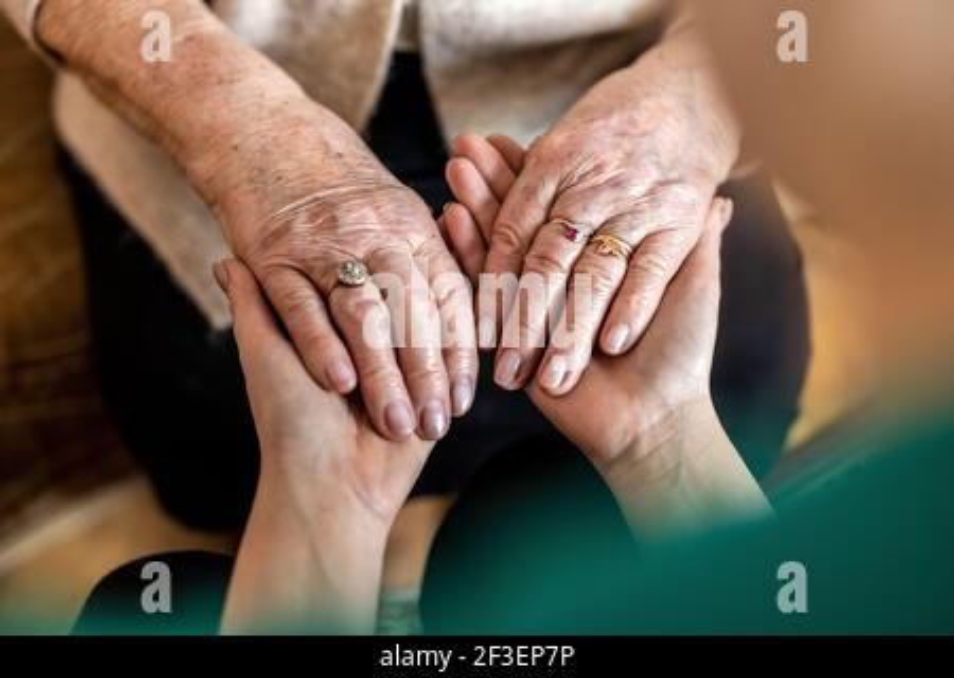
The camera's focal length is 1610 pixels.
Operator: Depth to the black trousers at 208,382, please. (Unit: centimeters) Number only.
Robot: 78.6
